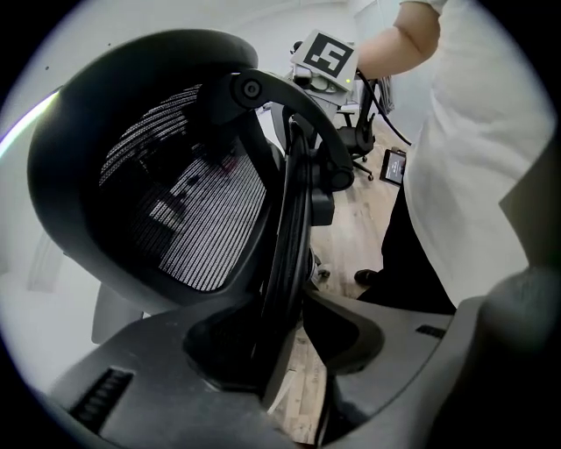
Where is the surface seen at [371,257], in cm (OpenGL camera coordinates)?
(77.4, -28.2, -99.3)

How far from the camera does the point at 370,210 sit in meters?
1.192

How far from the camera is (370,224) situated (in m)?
1.133

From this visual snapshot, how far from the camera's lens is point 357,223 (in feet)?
3.883

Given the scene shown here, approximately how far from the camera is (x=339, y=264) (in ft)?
3.492

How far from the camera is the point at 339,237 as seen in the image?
1.183m

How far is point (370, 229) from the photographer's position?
1.109 m

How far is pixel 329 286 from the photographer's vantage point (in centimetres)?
100.9

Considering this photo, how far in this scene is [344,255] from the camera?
42.69 inches

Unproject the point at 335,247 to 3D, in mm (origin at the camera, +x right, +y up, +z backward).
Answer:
(494, -211, -1149)

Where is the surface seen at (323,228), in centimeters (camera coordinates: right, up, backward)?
(41.8, -3.8, -128.8)

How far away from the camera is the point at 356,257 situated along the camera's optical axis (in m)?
1.040
